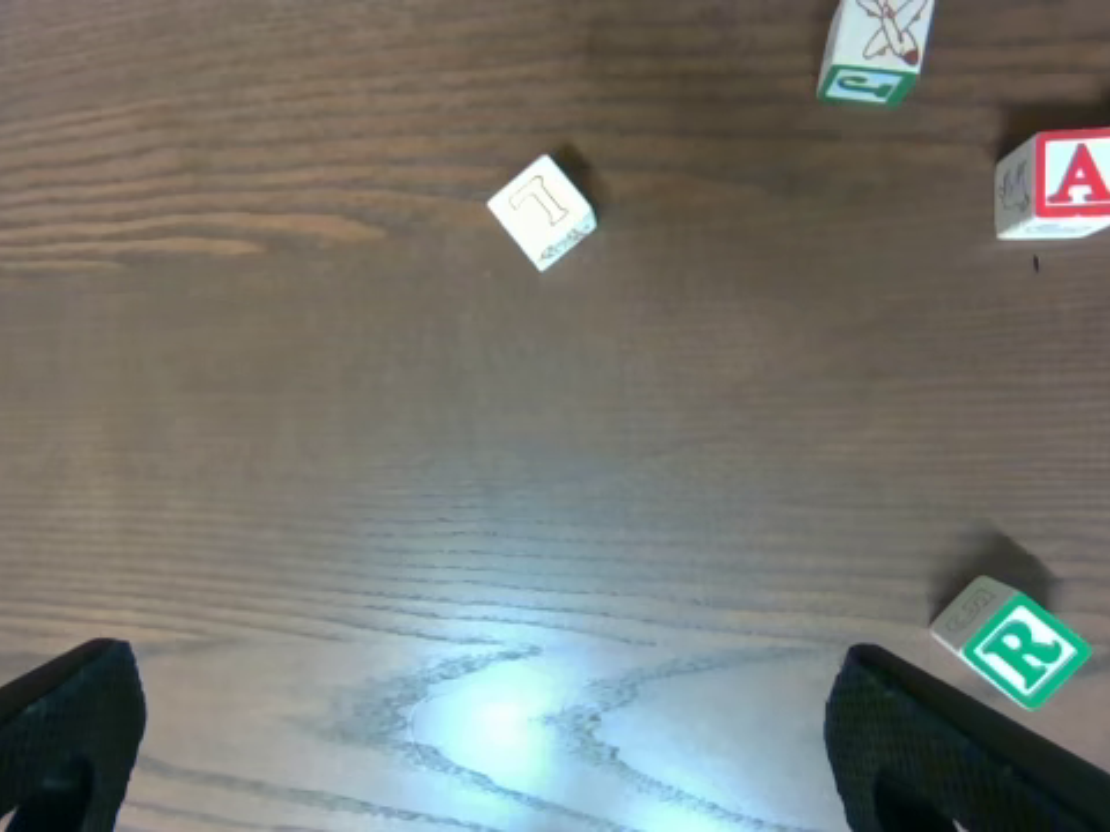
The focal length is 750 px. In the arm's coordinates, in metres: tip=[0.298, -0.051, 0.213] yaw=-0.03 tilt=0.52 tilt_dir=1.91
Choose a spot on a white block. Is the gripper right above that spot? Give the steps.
White block: at (1064, 176)
Spot straight below the gripper: (581, 514)
Error right in the image ≈ 0.161 m
Error up in the image ≈ 0.121 m
Image right, in the arm's axes = (cos(yaw), sin(yaw)) = (cos(-0.03), sin(-0.03)) = (1.000, -0.030)
Image up, in the arm's axes = (-sin(yaw), cos(yaw)) = (0.030, 1.000)
Move = error right × image right + error up × image up = 0.161 × (1.000, -0.030) + 0.121 × (0.030, 1.000) = (0.165, 0.116) m
Goal = tip + move = (0.298, -0.051) + (0.165, 0.116) = (0.463, 0.065) m
Length of the move = √(0.165² + 0.116²) = 0.202 m
Lined up (within 0.02 m)? 0.202 ≥ 0.02, so no
